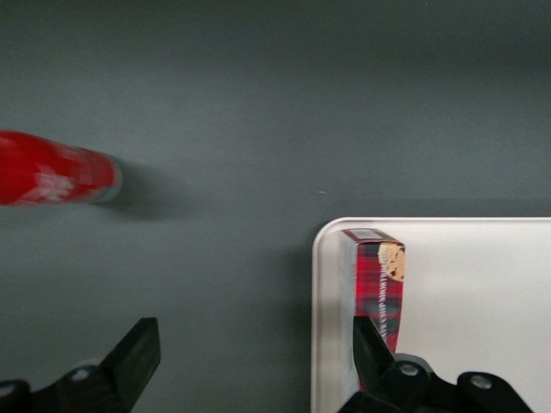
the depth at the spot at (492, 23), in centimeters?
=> 34.1
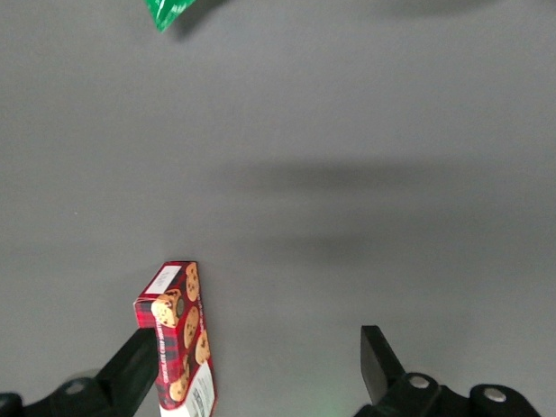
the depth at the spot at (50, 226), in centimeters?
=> 43.3
